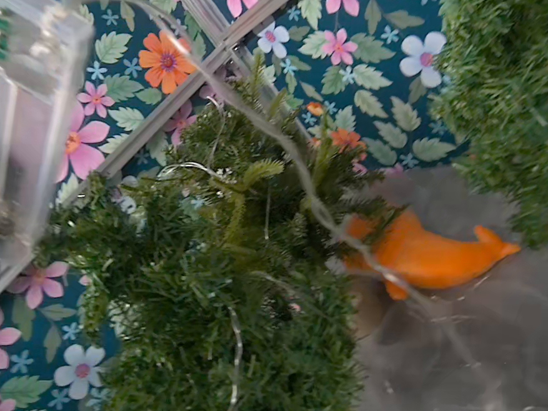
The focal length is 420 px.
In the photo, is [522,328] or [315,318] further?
[522,328]

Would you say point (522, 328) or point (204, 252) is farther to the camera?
point (522, 328)

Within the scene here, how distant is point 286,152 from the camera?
20.20 inches

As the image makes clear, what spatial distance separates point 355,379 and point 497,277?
306 mm

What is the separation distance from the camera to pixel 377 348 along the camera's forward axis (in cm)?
58.5

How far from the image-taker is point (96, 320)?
0.836ft

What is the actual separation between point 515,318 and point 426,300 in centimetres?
11.0

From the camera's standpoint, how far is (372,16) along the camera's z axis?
0.690 meters

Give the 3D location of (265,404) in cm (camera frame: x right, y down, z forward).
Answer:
(-0.8, 13.9, 31.5)

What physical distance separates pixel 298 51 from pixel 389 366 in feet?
1.781

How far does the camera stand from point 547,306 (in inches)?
19.28

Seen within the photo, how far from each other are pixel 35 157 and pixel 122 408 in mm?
211

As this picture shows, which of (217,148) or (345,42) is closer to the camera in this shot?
(217,148)

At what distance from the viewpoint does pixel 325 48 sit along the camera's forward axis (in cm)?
77.8

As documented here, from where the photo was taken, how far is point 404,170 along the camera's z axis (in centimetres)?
87.1

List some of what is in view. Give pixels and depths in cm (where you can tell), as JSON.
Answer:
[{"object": "string light", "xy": [234, 395]}, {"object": "orange dolphin toy", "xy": [425, 251], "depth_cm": 56.8}]

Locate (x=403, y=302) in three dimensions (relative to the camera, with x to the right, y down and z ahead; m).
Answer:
(0.177, 0.126, 0.614)

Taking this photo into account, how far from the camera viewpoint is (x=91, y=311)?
254mm
